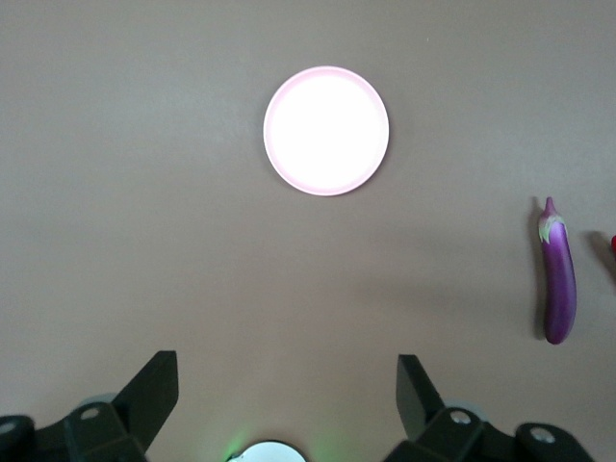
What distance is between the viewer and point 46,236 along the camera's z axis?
2.214 ft

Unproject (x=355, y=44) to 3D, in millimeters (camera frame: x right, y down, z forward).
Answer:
(71, -303, 591)

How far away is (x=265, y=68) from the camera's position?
1.987 ft

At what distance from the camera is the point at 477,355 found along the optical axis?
0.660 m

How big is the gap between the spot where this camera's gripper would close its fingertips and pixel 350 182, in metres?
0.476

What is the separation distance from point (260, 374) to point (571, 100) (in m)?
0.701

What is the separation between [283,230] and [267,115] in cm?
19.2

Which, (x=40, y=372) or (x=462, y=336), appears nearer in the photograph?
(x=462, y=336)

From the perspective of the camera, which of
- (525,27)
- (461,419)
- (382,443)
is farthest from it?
(382,443)

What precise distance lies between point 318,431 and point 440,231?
438 millimetres

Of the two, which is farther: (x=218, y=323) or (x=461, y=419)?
(x=218, y=323)

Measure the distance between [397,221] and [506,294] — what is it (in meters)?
0.230

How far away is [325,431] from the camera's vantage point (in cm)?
70.3

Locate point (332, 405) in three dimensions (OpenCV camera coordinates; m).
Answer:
(0.040, 0.318, 0.694)

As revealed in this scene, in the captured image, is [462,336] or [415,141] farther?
[462,336]

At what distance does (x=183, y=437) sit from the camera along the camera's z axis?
0.725m

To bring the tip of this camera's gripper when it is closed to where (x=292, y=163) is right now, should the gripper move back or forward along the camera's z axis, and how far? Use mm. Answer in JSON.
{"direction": "forward", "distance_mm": 455}

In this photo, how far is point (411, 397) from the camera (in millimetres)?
126

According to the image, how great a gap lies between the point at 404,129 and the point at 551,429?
0.565m

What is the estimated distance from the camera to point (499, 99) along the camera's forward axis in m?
0.591

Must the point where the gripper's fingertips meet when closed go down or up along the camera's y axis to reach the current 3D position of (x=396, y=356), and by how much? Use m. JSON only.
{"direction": "down", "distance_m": 0.156}

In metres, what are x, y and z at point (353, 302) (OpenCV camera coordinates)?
(0.075, 0.119, 0.659)

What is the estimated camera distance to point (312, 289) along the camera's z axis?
2.164 ft

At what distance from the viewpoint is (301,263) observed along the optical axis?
654 millimetres

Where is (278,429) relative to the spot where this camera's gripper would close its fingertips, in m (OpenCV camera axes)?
(-0.052, 0.310, 0.544)

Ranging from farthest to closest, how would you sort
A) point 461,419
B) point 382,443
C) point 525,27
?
point 382,443 > point 525,27 > point 461,419

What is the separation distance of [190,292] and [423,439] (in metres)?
0.634
